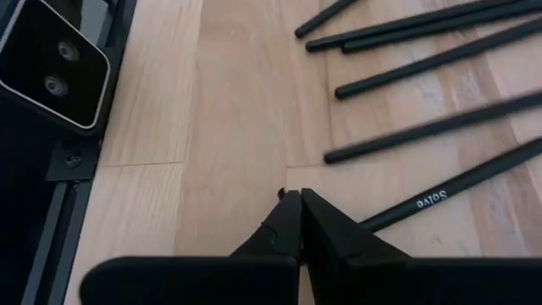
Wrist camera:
> Tell me if the lettered stick near [398, 213] is beyond 20cm from the camera. Write 1 for yes and 0 for no.
0
> In this image, which is closer: the surface at [79, 113] or the surface at [412, 203]? Tell me briefly.
The surface at [412, 203].
> Could you check which is nearer to the camera, the surface at [273, 80] or the surface at [400, 186]? Tell me briefly.
The surface at [400, 186] is in front.
> What's the range from the camera to the surface at [193, 146]? Tell me briefly.
That's 13.0cm.
> Give me the range from the camera to the surface at [30, 31]. Tell me briefly.
The surface at [30, 31] sits about 11.0cm away.
> For this image, determine the depth of the surface at [428, 119]. Tell me briefly.
Close to 12.0cm.
> Tell me how far it is between the surface at [30, 31] and the surface at [428, 119]. Tell me briefly.
Straight line: 17.0cm.
> What's the spatial distance between the surface at [273, 80] and the lettered stick near [398, 213]? Tell me briefly.
Roughly 8.3cm.
